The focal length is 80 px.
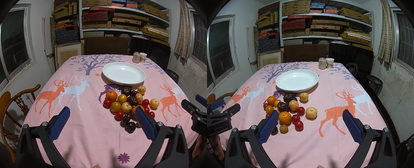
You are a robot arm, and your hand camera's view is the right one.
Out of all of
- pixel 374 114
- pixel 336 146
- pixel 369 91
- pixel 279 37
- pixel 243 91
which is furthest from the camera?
pixel 369 91

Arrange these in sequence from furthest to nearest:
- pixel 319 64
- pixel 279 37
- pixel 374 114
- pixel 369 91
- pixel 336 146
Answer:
pixel 369 91 > pixel 279 37 > pixel 319 64 > pixel 374 114 > pixel 336 146

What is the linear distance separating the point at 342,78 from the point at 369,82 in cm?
151.0

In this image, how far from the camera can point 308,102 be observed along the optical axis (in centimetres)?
34.9

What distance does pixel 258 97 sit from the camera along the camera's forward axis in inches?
14.37

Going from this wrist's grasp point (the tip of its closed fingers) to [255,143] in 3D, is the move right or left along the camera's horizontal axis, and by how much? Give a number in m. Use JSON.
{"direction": "left", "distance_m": 0.048}

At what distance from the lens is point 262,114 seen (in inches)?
10.89

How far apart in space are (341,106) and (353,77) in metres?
0.300

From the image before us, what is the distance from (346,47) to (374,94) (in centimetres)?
113.8

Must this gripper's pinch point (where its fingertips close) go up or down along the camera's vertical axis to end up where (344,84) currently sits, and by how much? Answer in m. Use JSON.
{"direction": "up", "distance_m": 0.056}

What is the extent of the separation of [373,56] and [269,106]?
195.2 centimetres

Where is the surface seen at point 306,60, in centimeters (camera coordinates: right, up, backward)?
(-9.0, 53.0, -147.1)

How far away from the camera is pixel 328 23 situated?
1111 mm

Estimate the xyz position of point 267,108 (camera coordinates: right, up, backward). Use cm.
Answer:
(-17.0, -8.0, -27.4)

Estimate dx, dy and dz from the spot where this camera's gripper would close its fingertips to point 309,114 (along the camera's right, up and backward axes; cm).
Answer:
(-0.7, -5.5, -13.9)

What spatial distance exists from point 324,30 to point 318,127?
152.8 centimetres

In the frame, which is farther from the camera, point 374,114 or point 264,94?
point 264,94

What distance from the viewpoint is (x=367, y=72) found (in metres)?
1.405

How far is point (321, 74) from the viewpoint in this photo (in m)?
0.586

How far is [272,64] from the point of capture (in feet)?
2.630

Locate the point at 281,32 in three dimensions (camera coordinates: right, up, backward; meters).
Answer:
(-0.583, 1.086, -1.193)

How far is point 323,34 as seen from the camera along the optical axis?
1209 mm

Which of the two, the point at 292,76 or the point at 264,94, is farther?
the point at 292,76

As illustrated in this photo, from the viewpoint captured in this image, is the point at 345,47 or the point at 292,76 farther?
the point at 345,47

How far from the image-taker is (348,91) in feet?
1.314

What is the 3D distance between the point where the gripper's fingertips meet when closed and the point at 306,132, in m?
0.150

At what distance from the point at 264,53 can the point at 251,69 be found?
1.543 feet
